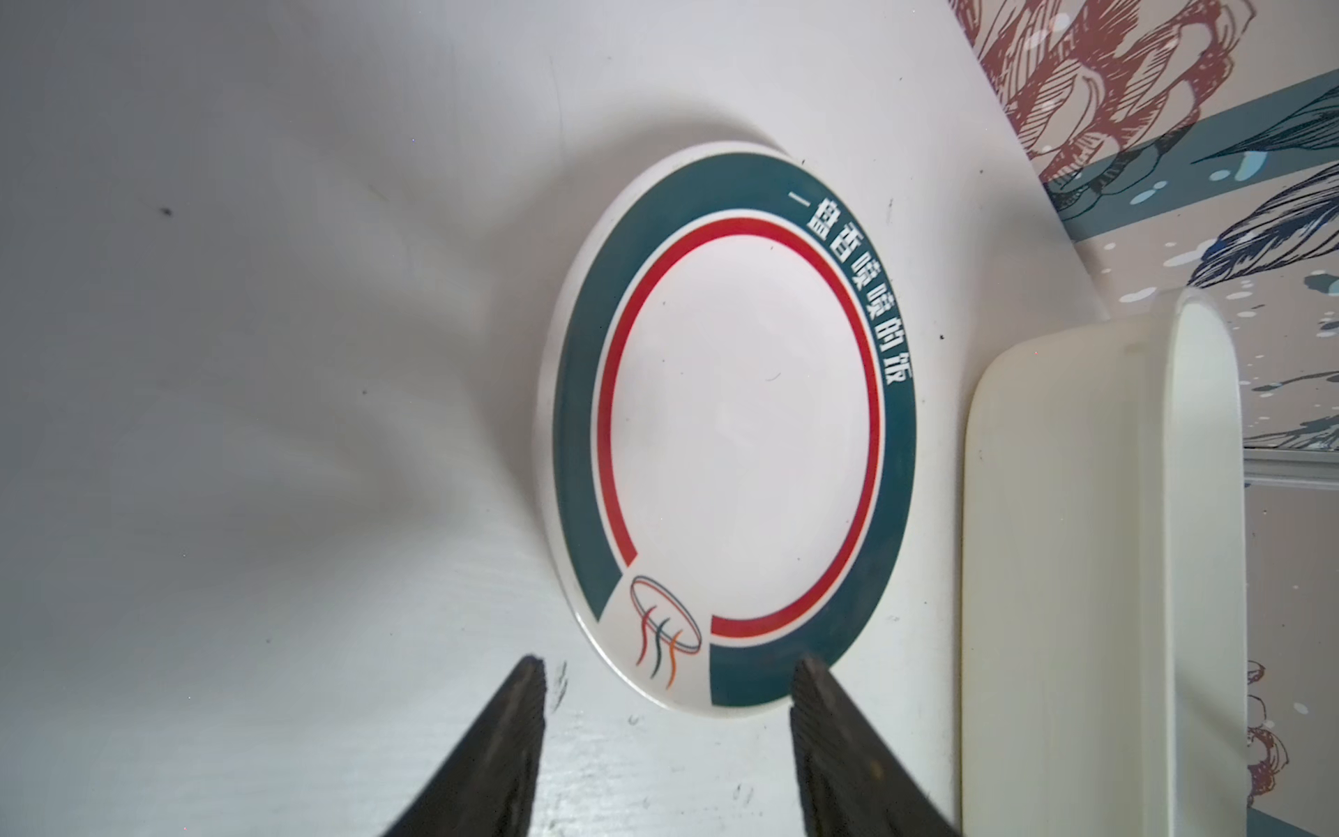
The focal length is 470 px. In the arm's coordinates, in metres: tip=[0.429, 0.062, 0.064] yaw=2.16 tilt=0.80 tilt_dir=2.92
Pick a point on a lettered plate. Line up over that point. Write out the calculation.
Lettered plate: at (727, 411)
Spot straight below the gripper: (577, 622)
Gap right in the picture ≈ 0.063 m
Gap up in the picture ≈ 0.054 m
Picture right, in the arm's axes = (cos(yaw), sin(yaw)) = (cos(2.16), sin(2.16)) = (-0.556, 0.831)
Picture up, in the arm's axes = (-sin(yaw), cos(yaw)) = (-0.831, -0.556)
Move = gap right × picture right + gap up × picture up = 0.063 × (-0.556, 0.831) + 0.054 × (-0.831, -0.556) = (-0.080, 0.022) m
Target = tip + move = (0.429, 0.062) + (-0.080, 0.022) = (0.349, 0.084) m
Length of the move = √((-0.080)² + 0.022²) = 0.083 m
Lined up before the move (within 0.02 m)? 0.083 ≥ 0.02, so no
